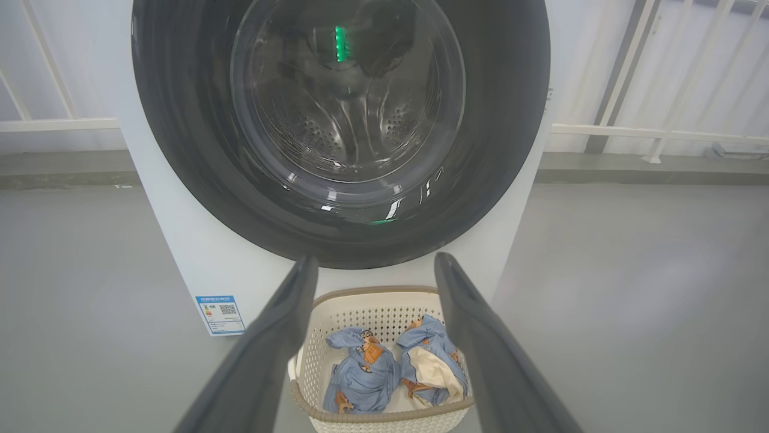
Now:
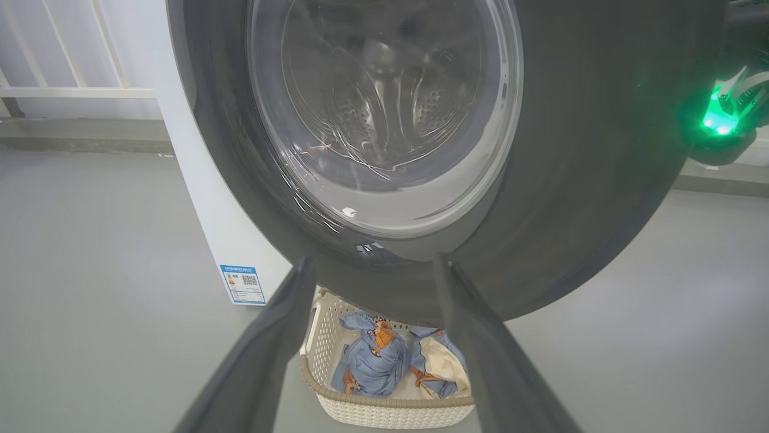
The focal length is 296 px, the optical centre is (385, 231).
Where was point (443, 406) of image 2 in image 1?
[438, 413]
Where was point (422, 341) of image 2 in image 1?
[410, 352]
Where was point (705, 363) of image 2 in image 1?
[671, 341]
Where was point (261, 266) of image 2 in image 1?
[239, 293]
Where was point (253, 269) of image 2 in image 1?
[231, 297]
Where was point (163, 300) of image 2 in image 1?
[133, 340]
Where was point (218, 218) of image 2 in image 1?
[191, 248]
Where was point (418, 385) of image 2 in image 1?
[411, 396]
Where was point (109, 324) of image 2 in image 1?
[74, 372]
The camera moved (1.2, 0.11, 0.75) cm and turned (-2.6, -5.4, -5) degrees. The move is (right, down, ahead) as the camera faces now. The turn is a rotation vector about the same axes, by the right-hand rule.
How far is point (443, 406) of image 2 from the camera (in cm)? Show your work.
Same point in image 1: (438, 413)
Lens distortion: small
Without the rotation = (438, 413) rotated by (2.6, 5.4, 5) degrees = (450, 403)
Parallax in x = 450 − 443 = 7 px, too small to triangulate
Estimated depth ≈ 37.6 cm
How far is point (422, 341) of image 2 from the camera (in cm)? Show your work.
Same point in image 1: (410, 352)
Lens distortion: small
Without the rotation = (410, 352) rotated by (2.6, 5.4, 5) degrees = (428, 341)
Parallax in x = 428 − 422 = 6 px, too small to triangulate
Estimated depth ≈ 53.0 cm
